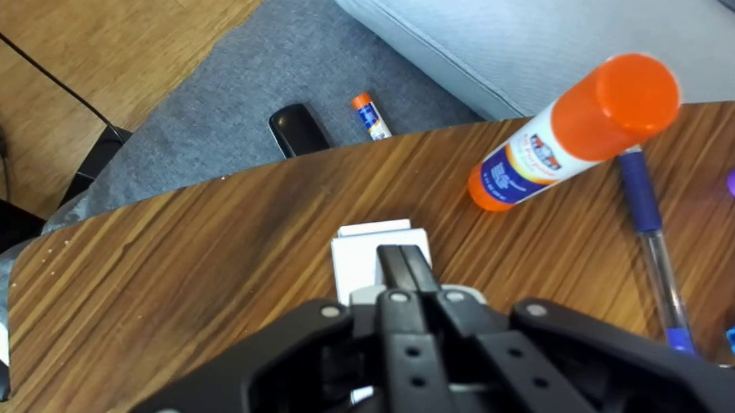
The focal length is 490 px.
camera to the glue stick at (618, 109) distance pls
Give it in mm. 143 millimeters
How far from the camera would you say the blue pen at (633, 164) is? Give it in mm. 242 millimeters
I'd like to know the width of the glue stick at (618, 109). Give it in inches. 1.0 inches
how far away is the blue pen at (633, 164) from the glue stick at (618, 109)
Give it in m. 0.120 meters
